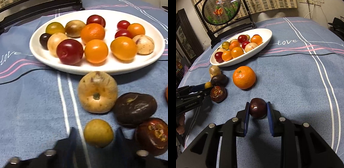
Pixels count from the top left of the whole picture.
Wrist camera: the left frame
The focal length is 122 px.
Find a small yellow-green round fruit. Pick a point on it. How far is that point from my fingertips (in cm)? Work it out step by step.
Where the fingertips would meet: pixel (95, 130), depth ≈ 13.1 cm
Small yellow-green round fruit: pixel (99, 136), depth ≈ 10.6 cm
Ahead = object depth - fingertip depth = 10.6 - 13.1 = -2.5 cm
Right of the fingertips ≈ 0.3 cm
Down from the fingertips ≈ -0.1 cm
Distance = √(ahead² + right² + down²) = √((-2.5)² + 0.3² + (-0.1)²) = 2.5 cm
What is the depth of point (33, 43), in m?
0.178
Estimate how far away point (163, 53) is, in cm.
20.3
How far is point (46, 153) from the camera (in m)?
0.076
